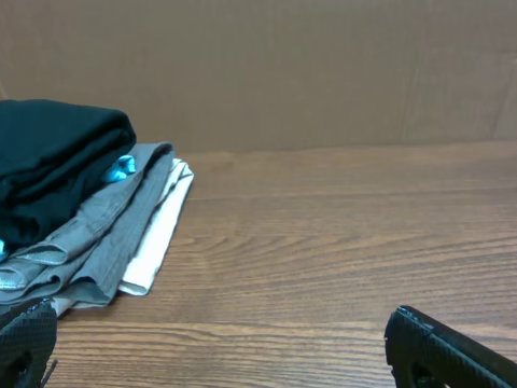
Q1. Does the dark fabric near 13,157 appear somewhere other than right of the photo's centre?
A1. yes

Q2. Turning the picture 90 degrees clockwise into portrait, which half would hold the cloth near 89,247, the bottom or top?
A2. top

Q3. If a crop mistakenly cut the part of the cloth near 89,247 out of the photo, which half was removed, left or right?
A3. left

